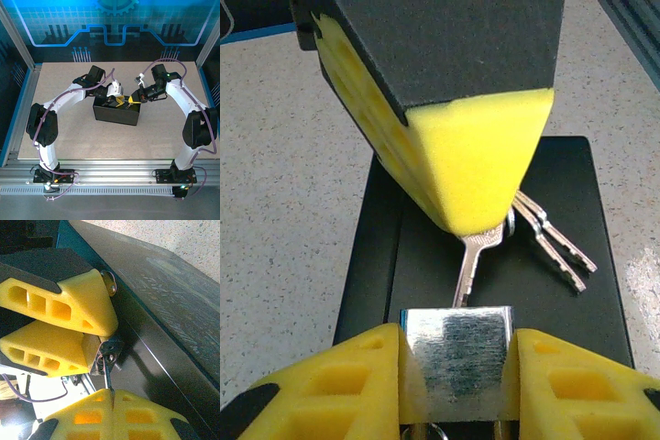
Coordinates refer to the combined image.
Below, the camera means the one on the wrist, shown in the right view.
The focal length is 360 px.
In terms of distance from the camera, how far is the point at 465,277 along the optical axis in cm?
9.8

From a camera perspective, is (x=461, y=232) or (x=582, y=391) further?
(x=461, y=232)

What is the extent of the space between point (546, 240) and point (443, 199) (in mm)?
43

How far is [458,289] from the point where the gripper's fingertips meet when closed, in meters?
0.016

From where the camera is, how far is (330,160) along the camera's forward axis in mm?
394

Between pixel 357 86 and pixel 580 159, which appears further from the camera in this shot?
pixel 580 159

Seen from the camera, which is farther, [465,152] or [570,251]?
[570,251]

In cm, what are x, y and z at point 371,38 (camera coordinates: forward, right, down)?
(6.8, -1.3, -3.5)

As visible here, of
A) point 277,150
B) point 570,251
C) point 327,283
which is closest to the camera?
point 570,251

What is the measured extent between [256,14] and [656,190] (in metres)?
0.619

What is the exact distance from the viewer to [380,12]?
6.8 cm

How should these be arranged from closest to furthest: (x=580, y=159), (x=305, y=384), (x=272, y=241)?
(x=305, y=384) < (x=580, y=159) < (x=272, y=241)

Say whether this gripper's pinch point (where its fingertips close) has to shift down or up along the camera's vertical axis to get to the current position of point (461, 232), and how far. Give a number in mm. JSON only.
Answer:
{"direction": "up", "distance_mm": 31}

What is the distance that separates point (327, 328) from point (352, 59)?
258mm

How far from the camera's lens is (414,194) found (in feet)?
0.338

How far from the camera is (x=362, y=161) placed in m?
0.386

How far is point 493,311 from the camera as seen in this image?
0.087 meters

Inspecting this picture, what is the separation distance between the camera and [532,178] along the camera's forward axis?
0.428 ft

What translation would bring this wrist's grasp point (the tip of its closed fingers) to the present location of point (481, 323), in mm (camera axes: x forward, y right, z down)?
(-7, 5, -9)

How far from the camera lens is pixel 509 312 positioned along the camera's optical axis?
0.284ft

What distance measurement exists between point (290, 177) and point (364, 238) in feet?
1.000

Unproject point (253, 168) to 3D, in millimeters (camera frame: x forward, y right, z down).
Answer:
(404, -208, -57)

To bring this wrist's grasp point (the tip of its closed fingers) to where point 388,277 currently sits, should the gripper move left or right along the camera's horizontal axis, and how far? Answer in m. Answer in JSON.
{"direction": "left", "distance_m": 0.021}

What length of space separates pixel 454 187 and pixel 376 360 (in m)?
0.041

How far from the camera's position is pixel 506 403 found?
0.260ft

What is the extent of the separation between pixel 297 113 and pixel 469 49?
1.387ft

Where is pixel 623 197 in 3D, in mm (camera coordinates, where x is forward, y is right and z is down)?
(318, 168, -20)
